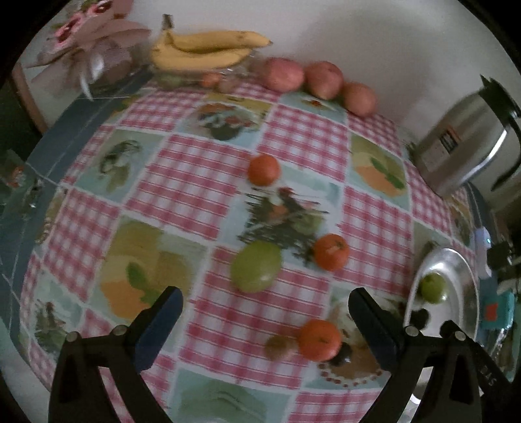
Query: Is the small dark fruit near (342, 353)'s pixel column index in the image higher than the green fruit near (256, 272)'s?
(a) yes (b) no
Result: (a)
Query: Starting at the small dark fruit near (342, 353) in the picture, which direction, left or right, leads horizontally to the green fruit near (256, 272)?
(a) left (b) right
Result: (a)
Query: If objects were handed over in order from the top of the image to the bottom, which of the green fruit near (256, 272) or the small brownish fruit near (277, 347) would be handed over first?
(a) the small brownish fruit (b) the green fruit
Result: (b)
